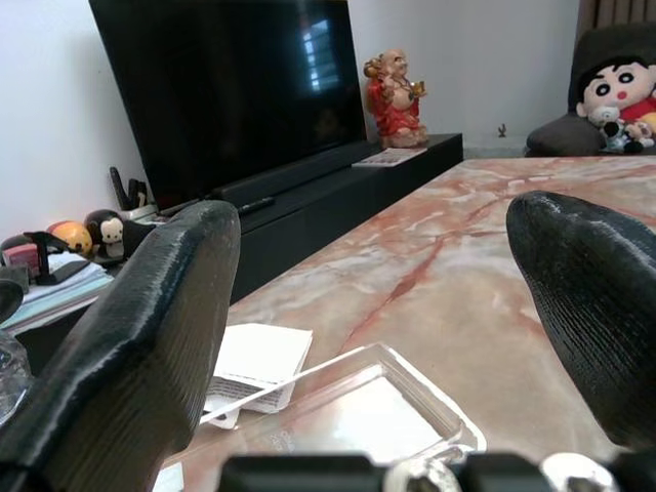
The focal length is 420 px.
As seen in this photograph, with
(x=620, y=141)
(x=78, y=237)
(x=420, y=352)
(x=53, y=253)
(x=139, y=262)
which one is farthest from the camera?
(x=620, y=141)

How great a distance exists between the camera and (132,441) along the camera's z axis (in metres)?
0.061

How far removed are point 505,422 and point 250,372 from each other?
161mm

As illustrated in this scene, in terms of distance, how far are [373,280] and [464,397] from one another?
17.7 centimetres

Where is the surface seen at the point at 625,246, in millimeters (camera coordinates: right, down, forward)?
(47, 1, 66)

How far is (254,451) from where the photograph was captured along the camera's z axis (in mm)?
242

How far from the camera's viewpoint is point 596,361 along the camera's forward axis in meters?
0.072

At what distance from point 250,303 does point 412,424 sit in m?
0.224

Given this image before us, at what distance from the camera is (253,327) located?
354 millimetres

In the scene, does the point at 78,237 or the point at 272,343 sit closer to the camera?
the point at 272,343

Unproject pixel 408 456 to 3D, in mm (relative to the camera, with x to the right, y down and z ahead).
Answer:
(44, 116, 222)

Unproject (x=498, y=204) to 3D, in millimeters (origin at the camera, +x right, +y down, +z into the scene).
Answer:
(229, -48, 556)

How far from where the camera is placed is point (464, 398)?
0.255 meters

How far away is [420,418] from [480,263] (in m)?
0.209

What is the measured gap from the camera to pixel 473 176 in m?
0.708

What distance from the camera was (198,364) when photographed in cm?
7.1

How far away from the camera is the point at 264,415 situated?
268 millimetres

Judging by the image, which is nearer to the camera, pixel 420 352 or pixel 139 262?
pixel 139 262

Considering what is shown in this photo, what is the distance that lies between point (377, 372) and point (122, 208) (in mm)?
1206

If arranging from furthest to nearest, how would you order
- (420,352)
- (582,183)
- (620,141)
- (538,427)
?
1. (620,141)
2. (582,183)
3. (420,352)
4. (538,427)

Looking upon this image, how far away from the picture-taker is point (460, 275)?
396mm

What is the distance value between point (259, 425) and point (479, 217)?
1.248ft

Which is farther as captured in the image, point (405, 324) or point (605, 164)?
point (605, 164)
